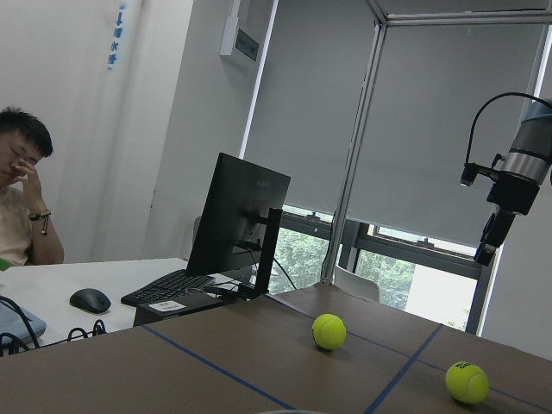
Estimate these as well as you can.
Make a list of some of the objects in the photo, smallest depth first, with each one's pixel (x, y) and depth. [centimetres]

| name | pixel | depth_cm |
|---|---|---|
| yellow tennis ball | [465, 381] | 66.7 |
| yellow tennis ball | [329, 330] | 77.3 |
| black computer mouse | [92, 300] | 96.6 |
| black computer monitor | [238, 228] | 111.5 |
| black keyboard | [175, 284] | 127.3 |
| beaded bracelet | [45, 216] | 132.0 |

